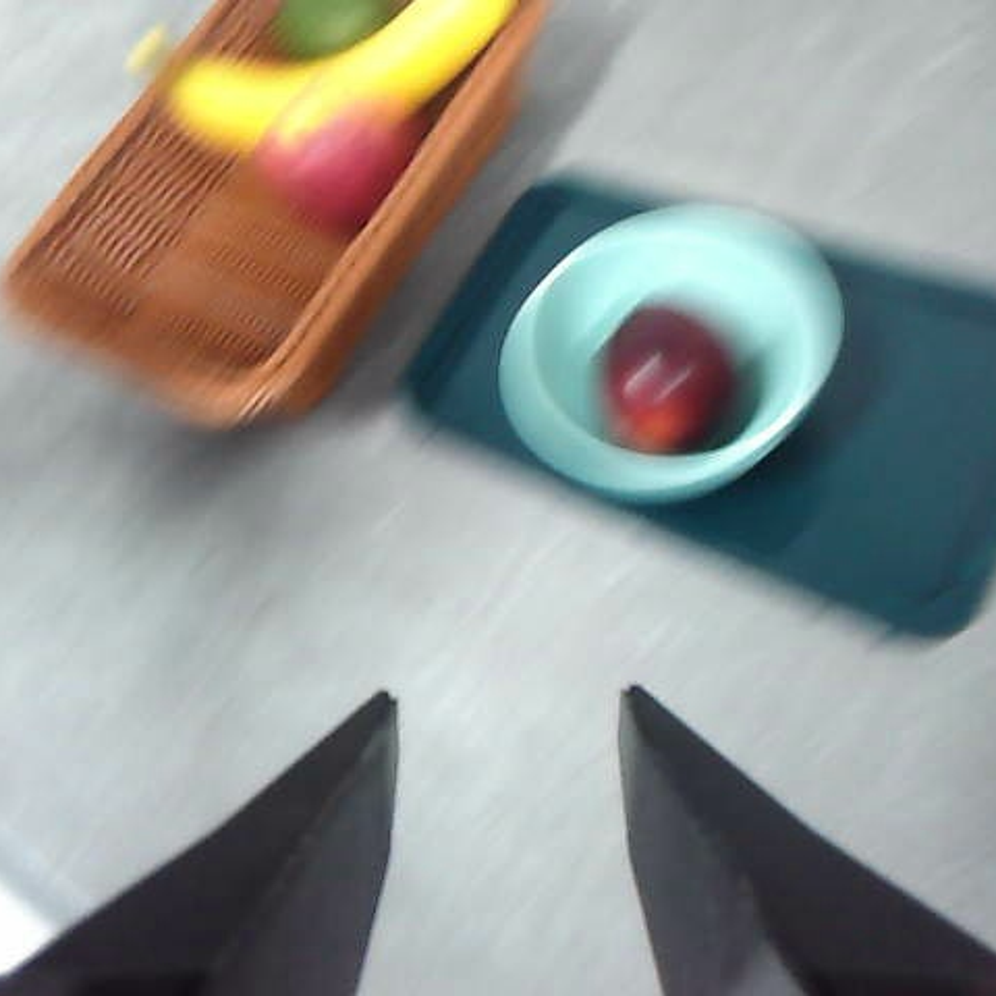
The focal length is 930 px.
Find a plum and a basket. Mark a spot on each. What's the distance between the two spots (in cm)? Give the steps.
Plum: pixel (669, 378), depth ≈ 35.9 cm
Basket: pixel (167, 268), depth ≈ 52.3 cm
Offset across the image ≈ 26.4 cm
Depth offset = 52.3 − 35.9 = 16.4 cm
Distance = √(offset across the image² + depth offset²) = √(26.4² + 16.4²) = 31.1 cm
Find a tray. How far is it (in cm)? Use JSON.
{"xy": [882, 509], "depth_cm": 37.1}
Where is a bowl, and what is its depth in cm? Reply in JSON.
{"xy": [733, 268], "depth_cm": 39.5}
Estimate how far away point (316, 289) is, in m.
0.49
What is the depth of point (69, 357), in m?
0.53
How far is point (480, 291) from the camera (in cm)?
47.0
